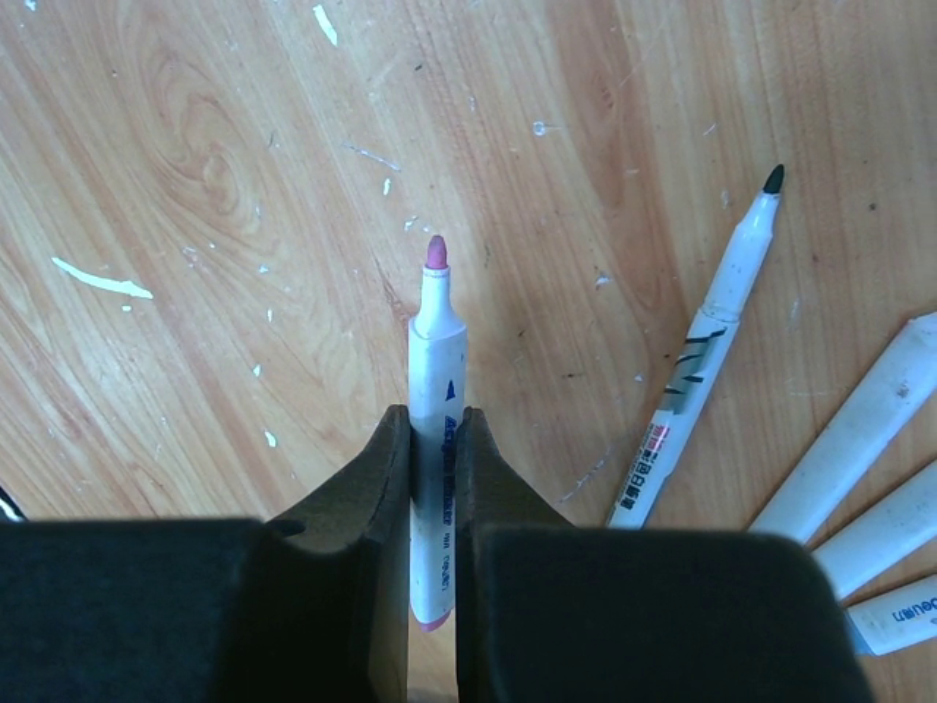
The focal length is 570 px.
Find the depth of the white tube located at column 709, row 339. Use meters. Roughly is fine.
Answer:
0.13
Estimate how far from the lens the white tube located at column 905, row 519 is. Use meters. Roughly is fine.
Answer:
0.15
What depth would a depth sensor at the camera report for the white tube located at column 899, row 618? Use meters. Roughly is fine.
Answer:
0.16
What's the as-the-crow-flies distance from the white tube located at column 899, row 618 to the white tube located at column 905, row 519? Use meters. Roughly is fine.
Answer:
0.04
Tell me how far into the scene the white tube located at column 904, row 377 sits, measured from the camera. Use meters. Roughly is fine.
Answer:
0.13
